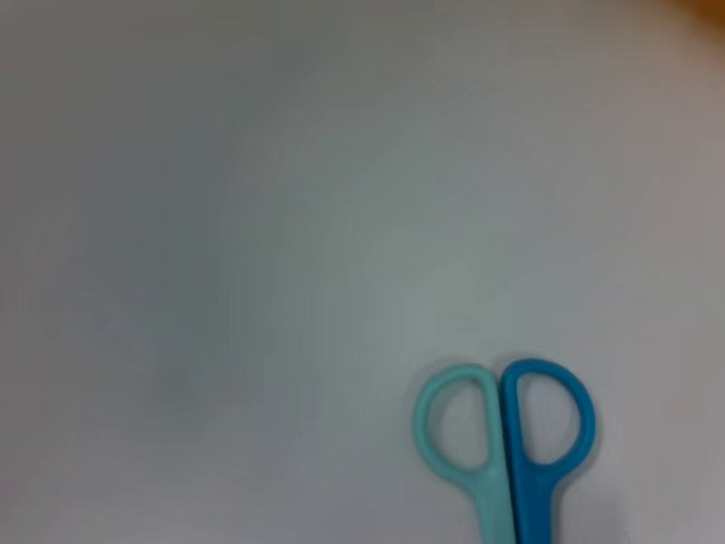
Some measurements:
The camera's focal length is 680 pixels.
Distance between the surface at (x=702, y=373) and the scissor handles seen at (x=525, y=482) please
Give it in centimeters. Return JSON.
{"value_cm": 6.2}
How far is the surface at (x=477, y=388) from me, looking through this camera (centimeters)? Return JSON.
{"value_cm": 20.7}
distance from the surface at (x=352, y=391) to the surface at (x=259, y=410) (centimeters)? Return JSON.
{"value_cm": 2.8}
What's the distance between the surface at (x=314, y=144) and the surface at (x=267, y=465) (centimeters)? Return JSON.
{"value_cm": 10.1}
